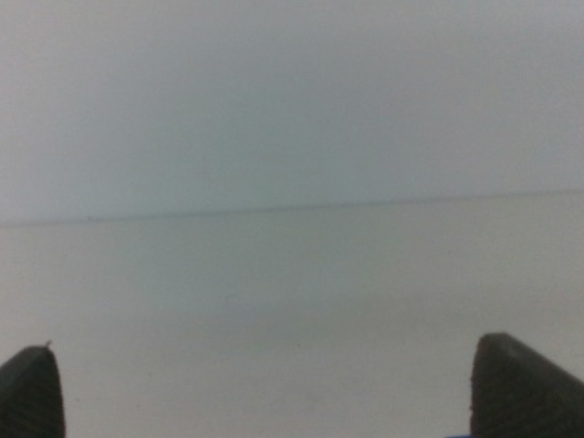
How far is the surface at (18,208) to the surface at (384,89)?
[a] 35.3 centimetres
[b] 62.8 centimetres

a

For this photo, is the surface at (134,403) or the surface at (18,208) closer to the camera?
[a] the surface at (18,208)
[b] the surface at (134,403)

b

What is the distance between the camera and the surface at (158,422)?
[a] 22.0 centimetres
[b] 5.3 centimetres
[c] 44.7 centimetres
[d] 10.8 centimetres

c

how far away is the surface at (134,403) from the surface at (158,422)
[a] 1.4 centimetres
[b] 2.4 centimetres
[c] 0.8 centimetres

b

Is the surface at (473,253) more than 100 centimetres from where the picture was taken?
[a] No
[b] Yes

a

Please tell me the depth of the surface at (452,285) as seen from the camera.
[a] 119.8 centimetres
[b] 58.4 centimetres
[c] 83.6 centimetres

b

